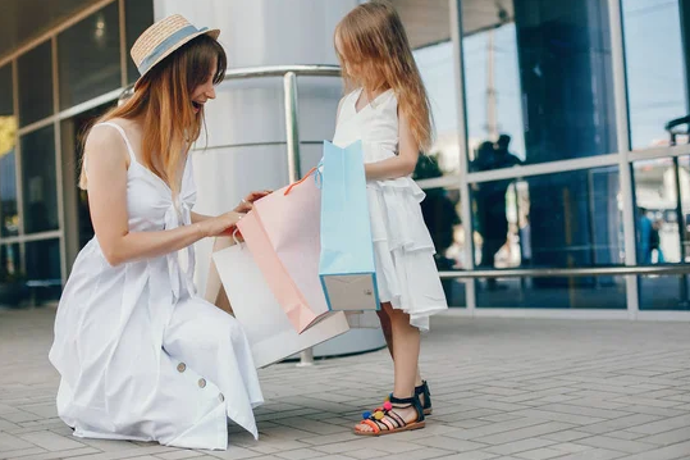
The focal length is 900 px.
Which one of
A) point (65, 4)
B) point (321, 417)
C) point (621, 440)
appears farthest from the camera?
point (65, 4)

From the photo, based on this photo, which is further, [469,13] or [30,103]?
[30,103]

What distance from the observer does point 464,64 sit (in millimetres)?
8770

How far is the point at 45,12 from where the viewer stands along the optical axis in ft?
42.0

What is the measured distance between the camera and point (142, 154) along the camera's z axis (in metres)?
3.16

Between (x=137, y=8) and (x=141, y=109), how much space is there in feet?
30.1

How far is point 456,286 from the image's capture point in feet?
29.1

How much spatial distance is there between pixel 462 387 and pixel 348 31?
5.95 feet

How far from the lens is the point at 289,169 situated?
16.9ft

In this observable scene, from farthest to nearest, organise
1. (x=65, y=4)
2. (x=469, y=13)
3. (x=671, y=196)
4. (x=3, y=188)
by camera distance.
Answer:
(x=3, y=188)
(x=65, y=4)
(x=469, y=13)
(x=671, y=196)

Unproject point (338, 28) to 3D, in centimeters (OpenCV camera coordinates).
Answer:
(-2, -72, 323)

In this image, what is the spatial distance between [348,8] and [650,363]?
2.78m

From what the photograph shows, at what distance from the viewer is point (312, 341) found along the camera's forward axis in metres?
3.13

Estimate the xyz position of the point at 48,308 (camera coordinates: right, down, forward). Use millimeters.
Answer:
(-4303, 1132, 13018)

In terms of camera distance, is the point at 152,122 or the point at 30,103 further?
the point at 30,103

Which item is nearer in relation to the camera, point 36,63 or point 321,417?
point 321,417

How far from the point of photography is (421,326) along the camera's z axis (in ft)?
10.2

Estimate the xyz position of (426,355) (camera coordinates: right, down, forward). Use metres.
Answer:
(0.50, 0.76, 5.41)

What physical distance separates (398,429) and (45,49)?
12.3 meters

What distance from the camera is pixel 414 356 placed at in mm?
3197

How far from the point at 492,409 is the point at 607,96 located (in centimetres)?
458

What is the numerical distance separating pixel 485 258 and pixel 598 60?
2127mm

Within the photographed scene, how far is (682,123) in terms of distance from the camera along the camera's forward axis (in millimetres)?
6950
